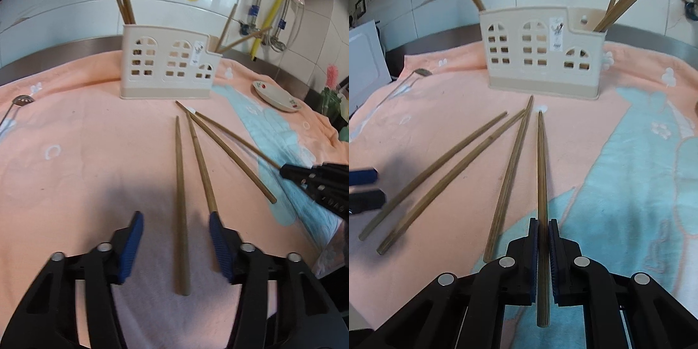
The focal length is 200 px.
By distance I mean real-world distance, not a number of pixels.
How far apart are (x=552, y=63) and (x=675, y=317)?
298mm

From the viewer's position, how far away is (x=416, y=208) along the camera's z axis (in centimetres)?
16.5

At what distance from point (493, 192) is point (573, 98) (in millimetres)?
195

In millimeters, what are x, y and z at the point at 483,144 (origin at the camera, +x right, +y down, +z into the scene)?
(-45, -33, 213)

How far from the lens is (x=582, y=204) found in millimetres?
156

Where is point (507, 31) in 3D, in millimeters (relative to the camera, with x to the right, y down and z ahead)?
(-28, -209, 231)

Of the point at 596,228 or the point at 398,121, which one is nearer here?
the point at 596,228

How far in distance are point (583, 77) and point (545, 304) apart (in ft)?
0.91

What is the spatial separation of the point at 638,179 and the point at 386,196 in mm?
268

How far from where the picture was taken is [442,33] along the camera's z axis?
0.39m

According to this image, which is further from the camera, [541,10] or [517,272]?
[541,10]

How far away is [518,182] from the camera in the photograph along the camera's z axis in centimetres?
17.8

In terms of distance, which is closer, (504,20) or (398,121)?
(504,20)

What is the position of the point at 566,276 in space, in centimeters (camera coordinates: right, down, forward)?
(1.7, 4.3, 7.3)

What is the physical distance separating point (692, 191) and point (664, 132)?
10.1 cm

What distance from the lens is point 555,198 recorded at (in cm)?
16.3

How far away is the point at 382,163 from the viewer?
0.22m

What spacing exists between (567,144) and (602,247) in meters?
0.12

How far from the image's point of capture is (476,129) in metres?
0.24

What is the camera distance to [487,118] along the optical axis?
0.26 m

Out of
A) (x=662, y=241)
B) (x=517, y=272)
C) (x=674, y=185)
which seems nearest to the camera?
(x=517, y=272)

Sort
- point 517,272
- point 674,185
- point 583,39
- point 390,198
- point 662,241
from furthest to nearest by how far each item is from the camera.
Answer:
point 583,39
point 390,198
point 674,185
point 662,241
point 517,272

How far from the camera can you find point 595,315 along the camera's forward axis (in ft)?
0.16
